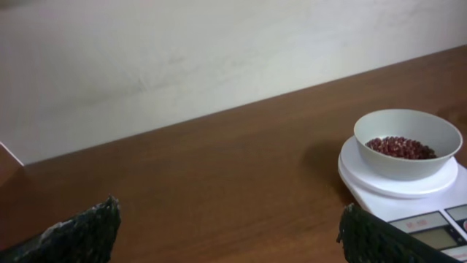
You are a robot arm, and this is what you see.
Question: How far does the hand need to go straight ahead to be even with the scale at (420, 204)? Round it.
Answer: 16 centimeters

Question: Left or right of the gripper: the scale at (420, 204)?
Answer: right

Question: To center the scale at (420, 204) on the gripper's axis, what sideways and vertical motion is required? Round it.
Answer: right by 24 centimeters, then down by 14 centimeters

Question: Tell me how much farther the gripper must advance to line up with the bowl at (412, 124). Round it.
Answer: 25 centimeters

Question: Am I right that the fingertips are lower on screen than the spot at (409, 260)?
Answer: no

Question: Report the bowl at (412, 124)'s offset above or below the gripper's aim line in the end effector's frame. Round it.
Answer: down by 7 centimeters

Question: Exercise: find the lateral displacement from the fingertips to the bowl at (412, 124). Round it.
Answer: right by 27 centimeters

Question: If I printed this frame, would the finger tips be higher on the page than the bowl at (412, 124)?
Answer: no

